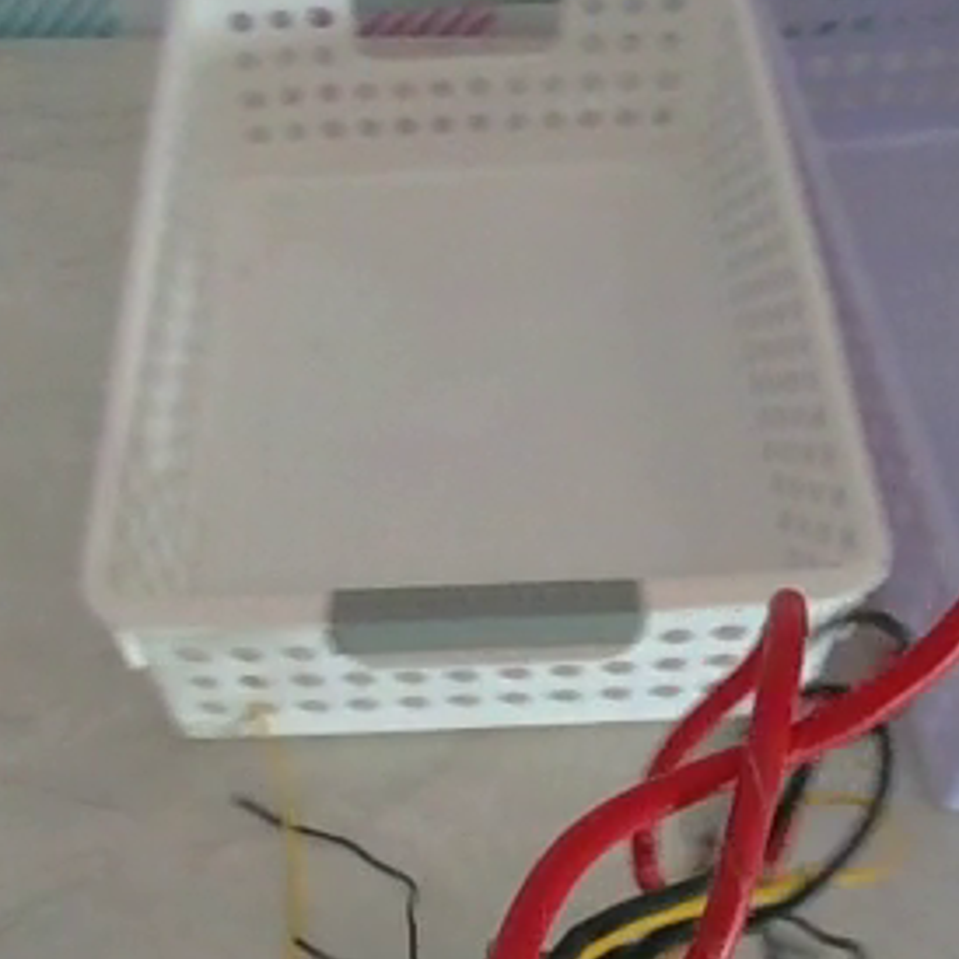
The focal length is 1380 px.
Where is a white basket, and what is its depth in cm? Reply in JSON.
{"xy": [484, 316], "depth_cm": 51.3}
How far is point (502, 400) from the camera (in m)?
0.490
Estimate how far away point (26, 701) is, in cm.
43.3
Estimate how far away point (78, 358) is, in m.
0.515
